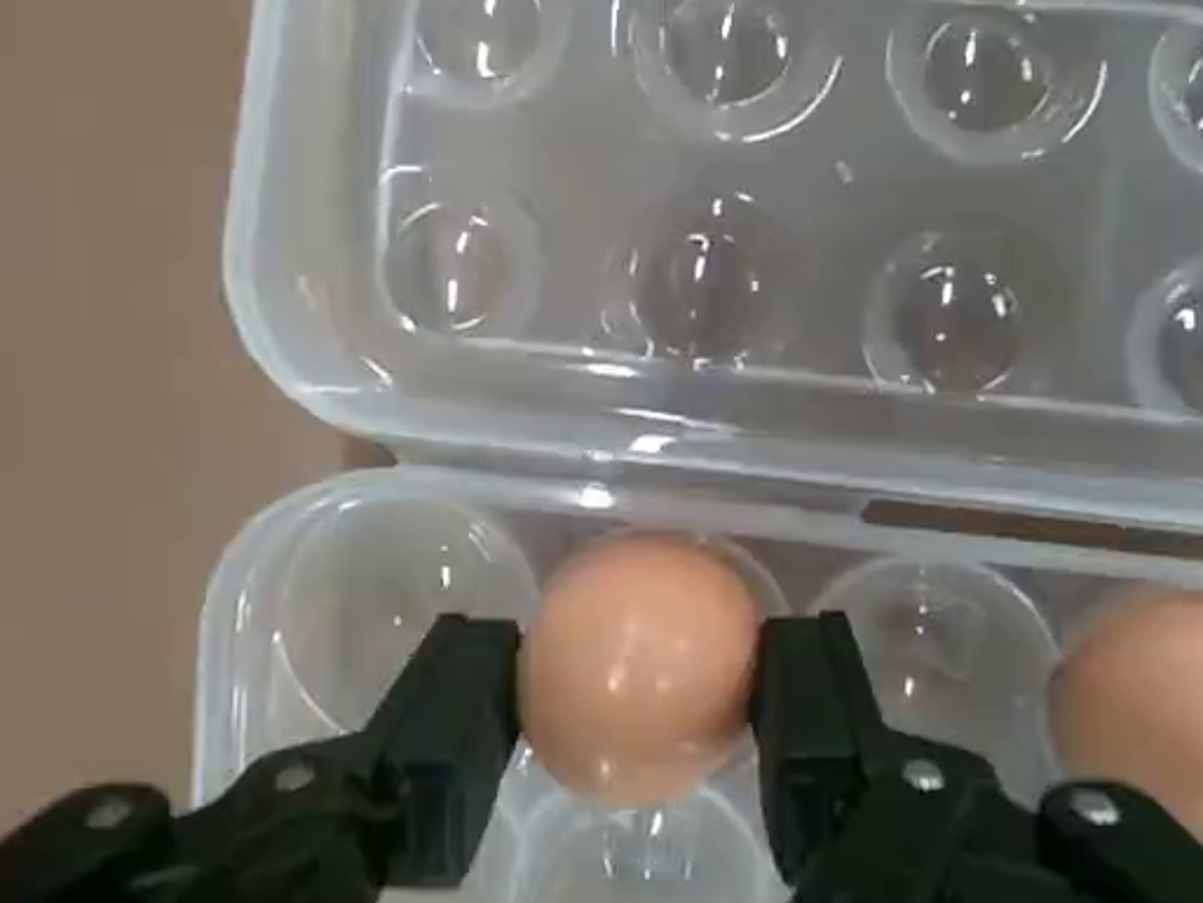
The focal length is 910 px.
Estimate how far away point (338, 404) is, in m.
0.15
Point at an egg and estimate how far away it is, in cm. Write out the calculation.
Pixel: (636, 667)
Opposite edges: (640, 535), (640, 803)
Size in pixels = 803 - 535 = 268 px
Actual size ~ 3.7 cm
Depth = focal length * actual size / size in pixels = 910 * 3.7 / 268 = 12.6 cm
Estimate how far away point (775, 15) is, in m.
0.16
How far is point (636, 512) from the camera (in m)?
0.16
